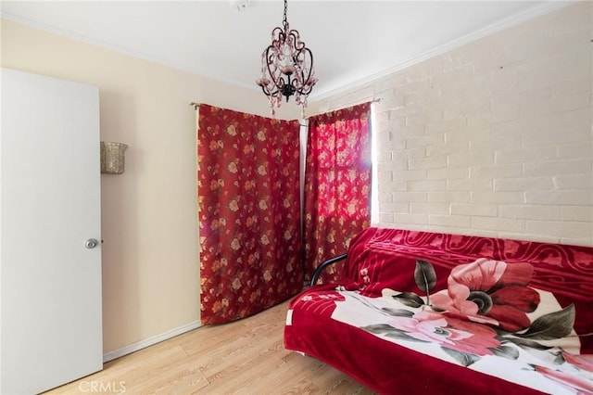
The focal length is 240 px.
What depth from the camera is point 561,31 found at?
1.44 m

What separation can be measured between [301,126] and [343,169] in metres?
0.83

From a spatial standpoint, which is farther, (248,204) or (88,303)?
(248,204)

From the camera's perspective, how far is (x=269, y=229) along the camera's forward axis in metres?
2.52

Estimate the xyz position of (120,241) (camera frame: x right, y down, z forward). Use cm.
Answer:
(-134, 34, 182)

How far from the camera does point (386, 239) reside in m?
2.04

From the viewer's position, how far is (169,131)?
2.04 metres

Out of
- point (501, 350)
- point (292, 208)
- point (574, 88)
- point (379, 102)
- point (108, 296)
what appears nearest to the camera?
point (501, 350)

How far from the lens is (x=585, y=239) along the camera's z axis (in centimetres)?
138

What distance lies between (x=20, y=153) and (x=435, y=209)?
2820 mm

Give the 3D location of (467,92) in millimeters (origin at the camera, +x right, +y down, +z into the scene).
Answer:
(1265, -778, 1769)

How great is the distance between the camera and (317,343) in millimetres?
1470

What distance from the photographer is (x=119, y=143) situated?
70.3 inches

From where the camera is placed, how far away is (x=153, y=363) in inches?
67.7

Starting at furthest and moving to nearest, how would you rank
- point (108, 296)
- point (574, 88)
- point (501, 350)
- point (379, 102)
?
1. point (379, 102)
2. point (108, 296)
3. point (574, 88)
4. point (501, 350)

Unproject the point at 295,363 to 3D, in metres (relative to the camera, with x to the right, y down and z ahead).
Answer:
(-0.01, 1.17, 1.69)

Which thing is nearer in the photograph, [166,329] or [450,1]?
[450,1]

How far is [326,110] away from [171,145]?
5.48 feet

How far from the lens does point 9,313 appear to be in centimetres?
137

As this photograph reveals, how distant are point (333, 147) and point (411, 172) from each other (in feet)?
2.72

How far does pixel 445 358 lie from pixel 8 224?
245 cm

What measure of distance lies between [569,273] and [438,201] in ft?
2.62

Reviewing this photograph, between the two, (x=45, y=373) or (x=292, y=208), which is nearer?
(x=45, y=373)
